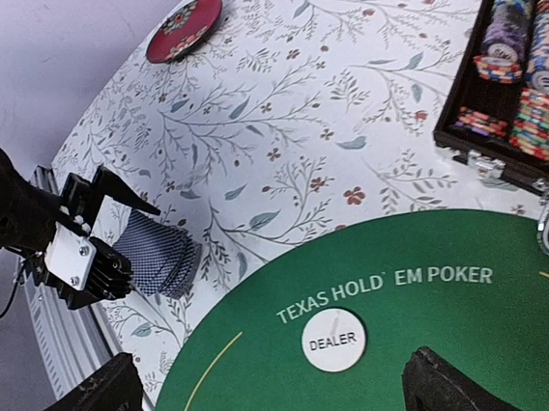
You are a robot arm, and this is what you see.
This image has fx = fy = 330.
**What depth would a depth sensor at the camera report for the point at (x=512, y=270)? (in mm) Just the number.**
184

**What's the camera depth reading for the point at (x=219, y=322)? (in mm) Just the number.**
273

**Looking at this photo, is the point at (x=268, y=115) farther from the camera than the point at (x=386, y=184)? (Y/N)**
Y.

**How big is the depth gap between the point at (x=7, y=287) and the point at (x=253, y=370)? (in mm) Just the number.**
261

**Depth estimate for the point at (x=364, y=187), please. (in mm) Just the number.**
261

